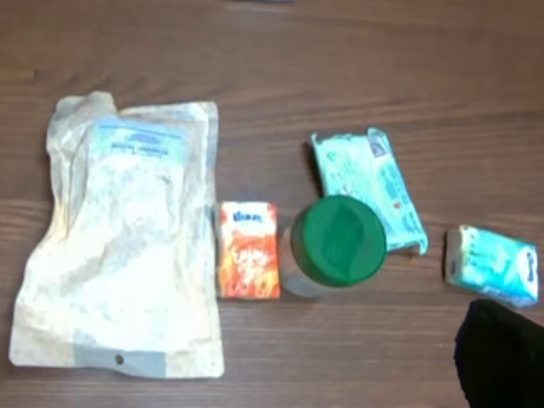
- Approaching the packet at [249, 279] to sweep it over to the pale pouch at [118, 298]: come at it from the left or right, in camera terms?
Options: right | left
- right
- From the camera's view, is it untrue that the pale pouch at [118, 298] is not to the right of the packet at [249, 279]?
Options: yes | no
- no
